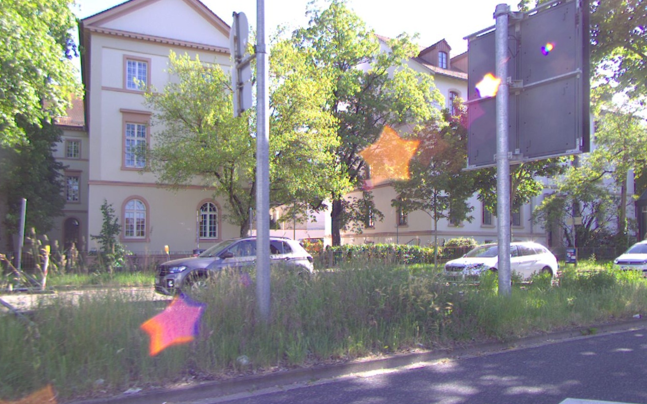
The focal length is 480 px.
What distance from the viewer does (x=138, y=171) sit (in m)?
26.5

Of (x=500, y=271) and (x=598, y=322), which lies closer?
(x=598, y=322)

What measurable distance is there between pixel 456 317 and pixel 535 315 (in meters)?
1.60

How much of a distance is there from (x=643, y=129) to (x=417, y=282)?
1234 inches

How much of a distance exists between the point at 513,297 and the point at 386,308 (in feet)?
8.24

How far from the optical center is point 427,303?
652 cm

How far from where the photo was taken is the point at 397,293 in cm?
655

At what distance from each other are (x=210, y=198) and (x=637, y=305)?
22958 mm

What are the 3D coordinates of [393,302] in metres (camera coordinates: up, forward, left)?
(-1.31, 6.53, -0.94)

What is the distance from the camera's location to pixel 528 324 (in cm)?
717

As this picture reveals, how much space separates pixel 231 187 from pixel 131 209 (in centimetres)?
608

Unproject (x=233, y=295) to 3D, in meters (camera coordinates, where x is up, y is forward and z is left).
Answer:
(-1.09, 5.75, 1.08)

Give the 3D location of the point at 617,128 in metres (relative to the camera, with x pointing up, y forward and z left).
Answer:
(3.95, 28.24, -16.56)

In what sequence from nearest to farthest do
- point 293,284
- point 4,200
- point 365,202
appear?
point 293,284 → point 4,200 → point 365,202

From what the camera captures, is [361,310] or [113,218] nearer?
[361,310]

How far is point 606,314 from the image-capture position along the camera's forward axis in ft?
27.4

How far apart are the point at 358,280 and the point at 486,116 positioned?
5.31 meters

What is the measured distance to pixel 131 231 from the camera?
104 feet

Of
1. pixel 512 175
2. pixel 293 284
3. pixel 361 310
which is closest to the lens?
pixel 361 310

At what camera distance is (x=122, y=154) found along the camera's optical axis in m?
26.3

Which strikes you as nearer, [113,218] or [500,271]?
[500,271]

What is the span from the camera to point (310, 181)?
2506 cm

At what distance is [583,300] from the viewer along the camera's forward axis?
8.48 meters
